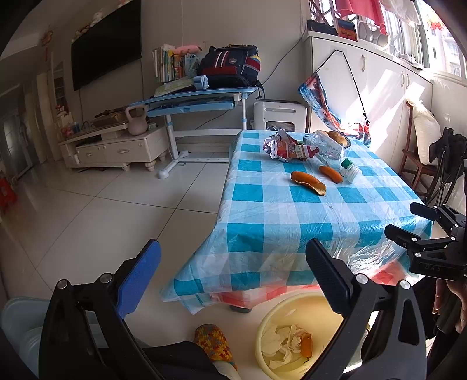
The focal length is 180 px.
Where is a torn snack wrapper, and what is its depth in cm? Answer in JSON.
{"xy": [279, 145], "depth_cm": 44.5}
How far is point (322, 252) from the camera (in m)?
0.090
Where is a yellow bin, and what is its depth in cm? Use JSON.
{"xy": [308, 310], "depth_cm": 35.4}
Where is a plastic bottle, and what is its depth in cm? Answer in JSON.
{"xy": [349, 170], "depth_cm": 34.2}
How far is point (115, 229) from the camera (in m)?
0.864
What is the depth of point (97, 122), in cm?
134.9
